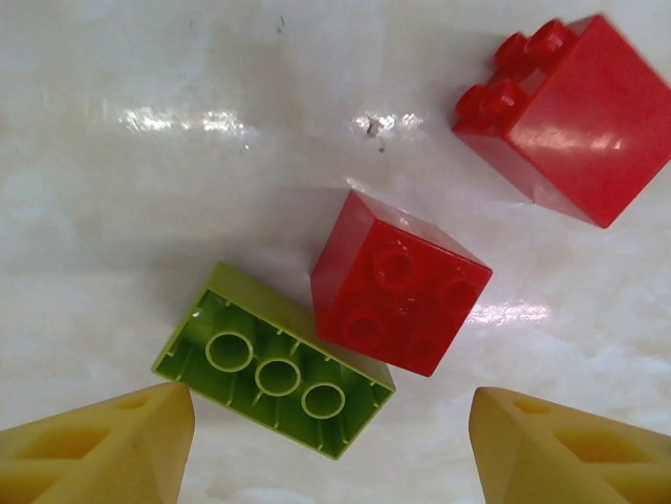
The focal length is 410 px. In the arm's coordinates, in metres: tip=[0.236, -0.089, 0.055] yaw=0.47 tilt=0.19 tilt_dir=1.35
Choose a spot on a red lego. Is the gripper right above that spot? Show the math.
Red lego: at (569, 118)
Where the gripper would land: (321, 353)
Gap right in the image ~ 0.055 m
Gap up in the image ~ 0.063 m
Image right, in the arm's axes = (cos(yaw), sin(yaw)) = (cos(0.47), sin(0.47)) = (0.892, 0.453)
Image up, in the arm's axes = (-sin(yaw), cos(yaw)) = (-0.453, 0.892)
Move = gap right * image right + gap up * image up = 0.055 * (0.892, 0.453) + 0.063 * (-0.453, 0.892) = (0.021, 0.081) m
New position = tip + move = (0.236, -0.089) + (0.021, 0.081) = (0.257, -0.008) m
Distance to move = sqrt(0.021**2 + 0.081**2) = 0.084 m
Lined up (within 0.02 m)? 0.084 >= 0.02, so no
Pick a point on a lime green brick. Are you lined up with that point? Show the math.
Lime green brick: at (245, 349)
Where the gripper would land: (321, 353)
Gap right in the image ~ -0.021 m
Gap up in the image ~ -0.003 m
Image right, in the arm's axes = (cos(yaw), sin(yaw)) = (cos(0.47), sin(0.47)) = (0.892, 0.453)
Image up, in the arm's axes = (-sin(yaw), cos(yaw)) = (-0.453, 0.892)
Move = gap right * image right + gap up * image up = -0.021 * (0.892, 0.453) + (-0.003) * (-0.453, 0.892) = (-0.017, -0.012) m
New position = tip + move = (0.236, -0.089) + (-0.017, -0.012) = (0.219, -0.101) m
Distance to move = sqrt((-0.017)**2 + (-0.012)**2) = 0.021 m
Lined up (within 0.02 m)? 0.021 >= 0.02, so no
